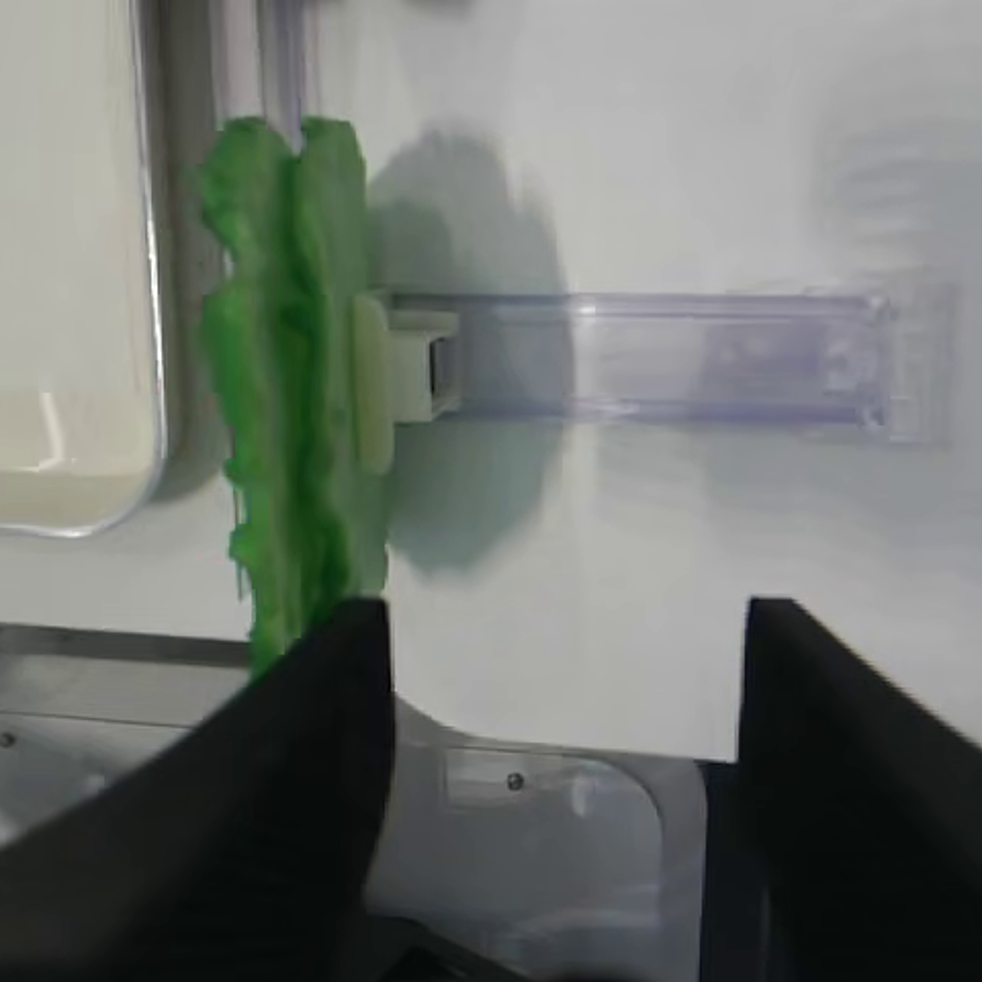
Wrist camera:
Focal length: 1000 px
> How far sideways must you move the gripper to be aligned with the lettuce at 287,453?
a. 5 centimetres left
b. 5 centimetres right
a
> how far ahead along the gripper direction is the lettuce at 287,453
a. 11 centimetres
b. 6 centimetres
b
